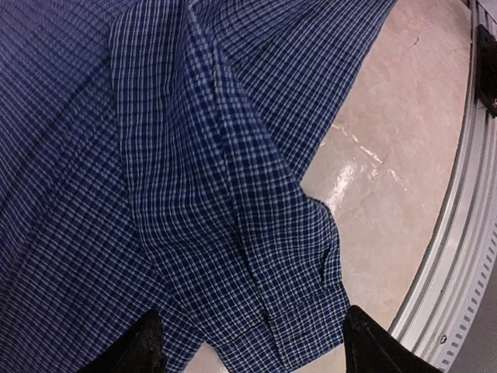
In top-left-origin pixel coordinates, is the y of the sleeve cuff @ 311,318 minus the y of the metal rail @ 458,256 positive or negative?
positive

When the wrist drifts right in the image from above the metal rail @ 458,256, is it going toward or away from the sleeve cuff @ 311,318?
away from

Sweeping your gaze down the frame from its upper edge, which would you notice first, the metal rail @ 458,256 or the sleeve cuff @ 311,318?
the metal rail

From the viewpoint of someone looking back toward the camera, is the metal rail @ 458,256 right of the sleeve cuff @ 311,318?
no

